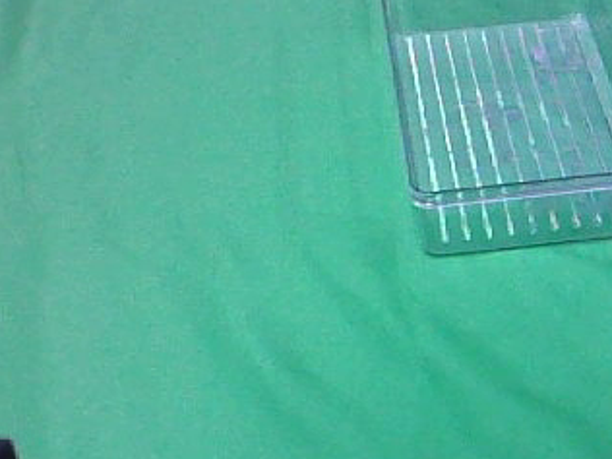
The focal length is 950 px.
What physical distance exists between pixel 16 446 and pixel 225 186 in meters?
0.163

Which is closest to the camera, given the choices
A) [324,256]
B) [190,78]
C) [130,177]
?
[324,256]

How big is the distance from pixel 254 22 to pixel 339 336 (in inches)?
9.45

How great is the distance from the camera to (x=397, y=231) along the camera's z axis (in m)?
0.471

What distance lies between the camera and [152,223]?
0.492 meters

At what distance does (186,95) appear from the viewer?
554 mm

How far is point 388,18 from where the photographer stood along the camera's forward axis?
0.544 meters

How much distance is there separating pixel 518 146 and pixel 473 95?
4.6 cm

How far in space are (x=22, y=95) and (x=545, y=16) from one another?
30.6 cm

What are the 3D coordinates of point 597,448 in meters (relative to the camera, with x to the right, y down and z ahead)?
(0.120, 0.090, 0.383)

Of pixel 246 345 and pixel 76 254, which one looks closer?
pixel 246 345

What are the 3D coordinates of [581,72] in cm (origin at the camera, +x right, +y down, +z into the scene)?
(15.6, -8.9, 53.2)

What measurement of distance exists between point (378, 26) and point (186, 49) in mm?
115

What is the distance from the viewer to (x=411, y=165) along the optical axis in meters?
0.472

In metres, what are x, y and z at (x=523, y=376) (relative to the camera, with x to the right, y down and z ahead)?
(0.095, 0.064, 0.409)

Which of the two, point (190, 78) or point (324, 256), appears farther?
point (190, 78)

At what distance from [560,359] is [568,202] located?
0.075 metres

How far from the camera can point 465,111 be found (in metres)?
0.522

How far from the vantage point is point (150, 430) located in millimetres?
414

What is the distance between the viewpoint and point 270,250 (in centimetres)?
47.1

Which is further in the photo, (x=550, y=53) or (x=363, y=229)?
(x=550, y=53)

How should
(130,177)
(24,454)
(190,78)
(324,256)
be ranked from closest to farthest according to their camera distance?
(24,454) < (324,256) < (130,177) < (190,78)

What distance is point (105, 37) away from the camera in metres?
0.595
